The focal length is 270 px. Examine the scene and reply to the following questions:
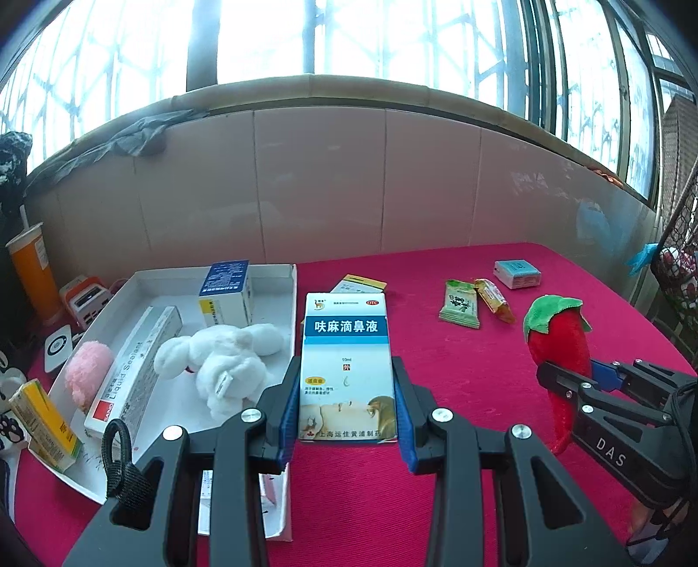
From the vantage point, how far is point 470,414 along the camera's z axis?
0.654 feet

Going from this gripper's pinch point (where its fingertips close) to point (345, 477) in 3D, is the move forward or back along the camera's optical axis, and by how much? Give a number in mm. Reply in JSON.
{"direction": "forward", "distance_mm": 29}

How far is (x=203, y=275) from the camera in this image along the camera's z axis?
0.33 m

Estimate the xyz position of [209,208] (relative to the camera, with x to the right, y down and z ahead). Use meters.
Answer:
(-0.208, -0.129, 0.353)

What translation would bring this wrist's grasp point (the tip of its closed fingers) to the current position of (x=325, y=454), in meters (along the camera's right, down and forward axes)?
(-0.016, 0.086, 0.045)

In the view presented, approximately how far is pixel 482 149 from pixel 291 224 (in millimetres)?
382

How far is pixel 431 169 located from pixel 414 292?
22.5 cm

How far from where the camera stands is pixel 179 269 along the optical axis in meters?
0.32

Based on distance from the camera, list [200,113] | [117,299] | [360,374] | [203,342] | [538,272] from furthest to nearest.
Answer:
[538,272]
[200,113]
[117,299]
[203,342]
[360,374]

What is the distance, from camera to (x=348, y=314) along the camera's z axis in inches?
4.61

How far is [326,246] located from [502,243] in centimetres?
40.4

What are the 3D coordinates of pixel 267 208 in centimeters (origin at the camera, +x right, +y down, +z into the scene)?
(-12.0, -12.9, 38.0)

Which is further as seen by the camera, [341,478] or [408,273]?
[408,273]

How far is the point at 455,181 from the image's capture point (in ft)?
1.42

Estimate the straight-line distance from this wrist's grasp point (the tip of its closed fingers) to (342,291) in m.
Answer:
0.20

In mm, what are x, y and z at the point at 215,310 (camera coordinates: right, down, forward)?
(-140, 18, 263)

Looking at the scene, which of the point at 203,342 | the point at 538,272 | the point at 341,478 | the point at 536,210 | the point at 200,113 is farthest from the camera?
the point at 536,210

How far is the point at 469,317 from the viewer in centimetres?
29.9

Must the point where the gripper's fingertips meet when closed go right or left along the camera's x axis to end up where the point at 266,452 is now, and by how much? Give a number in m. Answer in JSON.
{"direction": "left", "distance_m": 0.023}

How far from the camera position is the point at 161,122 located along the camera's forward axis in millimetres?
261

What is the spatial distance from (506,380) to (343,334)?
21.1 centimetres

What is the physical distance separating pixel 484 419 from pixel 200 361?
24.6cm

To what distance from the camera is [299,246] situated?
0.42 meters

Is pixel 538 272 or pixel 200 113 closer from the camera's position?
pixel 200 113

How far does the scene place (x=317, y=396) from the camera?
96 millimetres

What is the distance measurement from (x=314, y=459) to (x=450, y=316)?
22.2 centimetres
